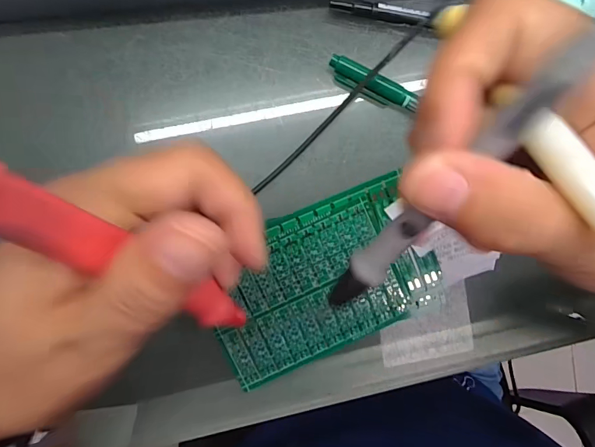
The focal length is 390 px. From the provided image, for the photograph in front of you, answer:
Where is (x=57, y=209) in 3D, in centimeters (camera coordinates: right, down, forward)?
(-5.1, -0.3, 8.8)

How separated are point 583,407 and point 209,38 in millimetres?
548

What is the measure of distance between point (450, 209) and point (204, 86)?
187 millimetres

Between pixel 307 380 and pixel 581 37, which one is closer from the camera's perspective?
pixel 581 37

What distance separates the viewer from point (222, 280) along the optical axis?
0.477 ft

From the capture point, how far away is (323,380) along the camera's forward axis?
27.7cm

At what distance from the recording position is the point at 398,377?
25.6cm

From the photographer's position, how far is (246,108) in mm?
234

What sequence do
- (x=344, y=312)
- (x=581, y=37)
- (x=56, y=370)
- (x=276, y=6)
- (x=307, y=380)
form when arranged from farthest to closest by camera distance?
1. (x=307, y=380)
2. (x=276, y=6)
3. (x=344, y=312)
4. (x=56, y=370)
5. (x=581, y=37)

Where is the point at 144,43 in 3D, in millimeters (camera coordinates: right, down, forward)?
(-88, -104, 233)

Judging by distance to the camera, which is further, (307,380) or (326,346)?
(307,380)

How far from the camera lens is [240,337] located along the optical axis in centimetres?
20.8

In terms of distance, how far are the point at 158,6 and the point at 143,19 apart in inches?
0.45

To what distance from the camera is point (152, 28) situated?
23.3cm

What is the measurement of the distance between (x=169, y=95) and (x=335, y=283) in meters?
0.15

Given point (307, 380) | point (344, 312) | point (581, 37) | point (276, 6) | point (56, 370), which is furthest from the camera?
point (307, 380)

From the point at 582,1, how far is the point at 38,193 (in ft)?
0.96

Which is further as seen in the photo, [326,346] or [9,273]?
[326,346]

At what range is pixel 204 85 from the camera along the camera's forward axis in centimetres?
23.6

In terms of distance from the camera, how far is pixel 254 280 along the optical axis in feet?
0.67

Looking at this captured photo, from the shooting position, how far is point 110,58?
232 millimetres

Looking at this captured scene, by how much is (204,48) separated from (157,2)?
3.3cm

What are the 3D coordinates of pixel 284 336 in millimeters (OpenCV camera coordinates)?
(-6, 60, 208)
